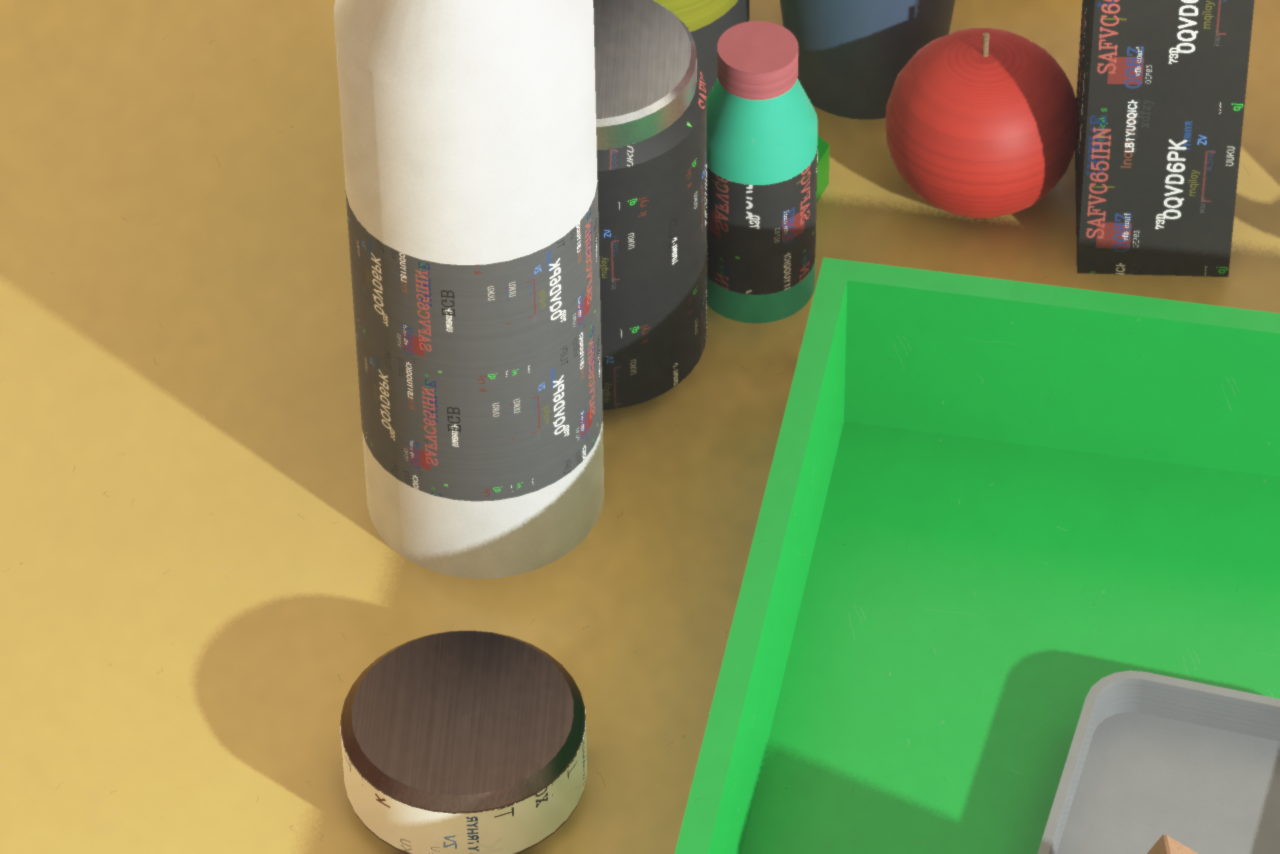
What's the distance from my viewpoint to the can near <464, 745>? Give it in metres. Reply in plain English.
Around 1.76 m.
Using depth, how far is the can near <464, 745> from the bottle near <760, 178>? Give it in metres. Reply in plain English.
They're about 0.27 m apart.
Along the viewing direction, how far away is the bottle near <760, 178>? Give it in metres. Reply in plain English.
Depth: 1.91 m.
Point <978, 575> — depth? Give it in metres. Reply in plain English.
About 1.86 m.
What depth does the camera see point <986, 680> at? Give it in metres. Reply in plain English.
The depth is 1.82 m.
